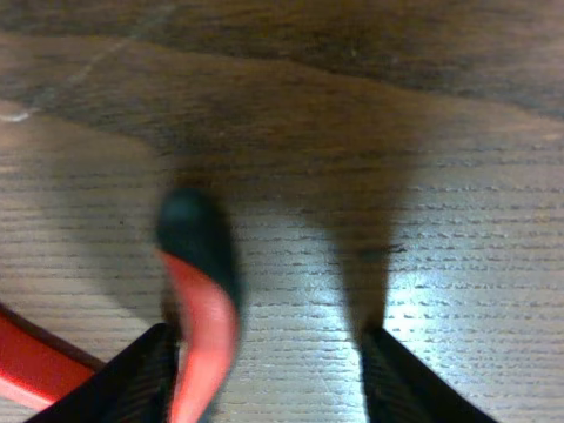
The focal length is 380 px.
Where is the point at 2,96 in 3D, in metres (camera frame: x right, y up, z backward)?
(-0.051, 0.021, -0.067)

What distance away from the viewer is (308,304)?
0.297ft

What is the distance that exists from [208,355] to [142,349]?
1.7 centimetres

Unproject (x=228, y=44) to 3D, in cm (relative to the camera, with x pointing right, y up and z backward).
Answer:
(-0.9, 2.7, -6.2)

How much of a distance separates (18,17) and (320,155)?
0.056m

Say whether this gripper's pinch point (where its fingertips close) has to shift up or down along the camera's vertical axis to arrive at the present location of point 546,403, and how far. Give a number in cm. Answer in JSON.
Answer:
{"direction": "down", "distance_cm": 1.9}

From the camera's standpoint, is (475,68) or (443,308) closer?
(475,68)

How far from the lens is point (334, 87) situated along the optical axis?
65mm

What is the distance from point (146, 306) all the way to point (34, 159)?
4.2 centimetres

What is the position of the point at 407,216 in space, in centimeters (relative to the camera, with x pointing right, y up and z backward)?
(2.5, -0.1, -7.8)

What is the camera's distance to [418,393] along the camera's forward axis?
0.063 m

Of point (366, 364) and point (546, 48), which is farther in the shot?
point (366, 364)

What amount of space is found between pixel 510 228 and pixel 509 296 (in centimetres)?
1.9

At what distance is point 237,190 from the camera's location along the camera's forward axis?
0.248 ft

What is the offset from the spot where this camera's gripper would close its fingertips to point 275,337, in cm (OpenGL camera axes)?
(0.2, 0.2, -0.2)

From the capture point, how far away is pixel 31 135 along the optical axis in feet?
0.232

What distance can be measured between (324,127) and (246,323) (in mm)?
53

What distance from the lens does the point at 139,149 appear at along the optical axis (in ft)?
0.235

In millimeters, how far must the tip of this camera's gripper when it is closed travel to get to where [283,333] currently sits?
5

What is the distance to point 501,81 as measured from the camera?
0.064 m

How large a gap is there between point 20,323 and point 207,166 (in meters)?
0.071

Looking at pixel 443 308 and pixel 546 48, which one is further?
pixel 443 308

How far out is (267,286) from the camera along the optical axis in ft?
0.289

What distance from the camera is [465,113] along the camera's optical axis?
0.067m

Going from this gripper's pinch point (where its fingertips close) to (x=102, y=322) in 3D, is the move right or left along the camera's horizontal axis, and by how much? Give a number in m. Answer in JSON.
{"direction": "left", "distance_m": 0.042}
